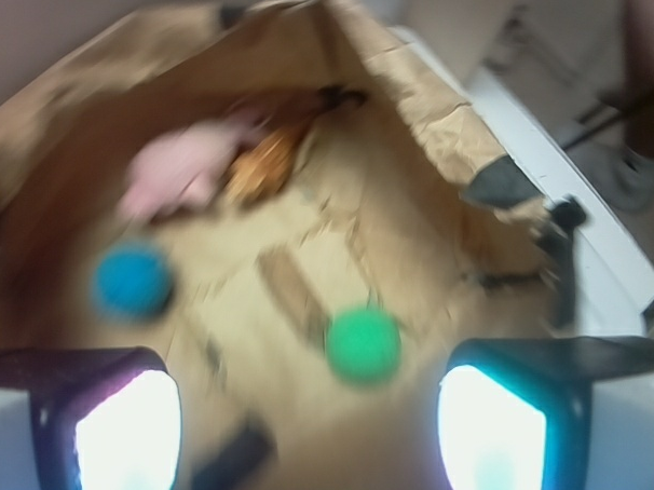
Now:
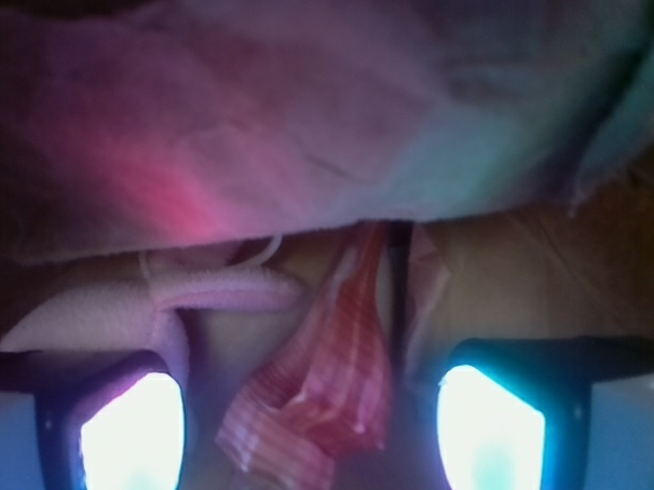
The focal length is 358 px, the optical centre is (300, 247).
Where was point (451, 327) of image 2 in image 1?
[323, 167]
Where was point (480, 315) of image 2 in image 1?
[336, 166]
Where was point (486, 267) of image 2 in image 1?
[344, 150]
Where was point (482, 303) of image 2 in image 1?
[338, 162]
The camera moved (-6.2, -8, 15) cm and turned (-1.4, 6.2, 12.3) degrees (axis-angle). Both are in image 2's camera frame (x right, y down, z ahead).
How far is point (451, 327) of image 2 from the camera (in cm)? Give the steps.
Match in image 1: (323, 167)
Lens distortion: small
With the camera's turn undone = (323, 167) rotated by (1.4, -6.2, -12.3) degrees = (266, 159)
Shift in x = 266 − 451 = -185 px
Pixels from centre = 266 − 300 = -34 px
Depth = (focal length × move right − pixels from centre × move ahead) ÷ shift = (358 × (-6.2) − (-34) × 15) ÷ (-185) = (-2219.6 − (-510)) ÷ (-185) = -1709.6 ÷ (-185) = 9.2 cm
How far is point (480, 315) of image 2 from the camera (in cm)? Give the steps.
Match in image 1: (336, 166)
Lens distortion: small
With the camera's turn undone = (336, 166) rotated by (1.4, -6.2, -12.3) degrees = (278, 155)
Shift in x = 278 − 480 = -202 px
Pixels from centre = 278 − 300 = -22 px
Depth = (focal length × move right − pixels from centre × move ahead) ÷ shift = (358 × (-6.2) − (-22) × 15) ÷ (-202) = (-2219.6 − (-330)) ÷ (-202) = -1889.6 ÷ (-202) = 9.4 cm
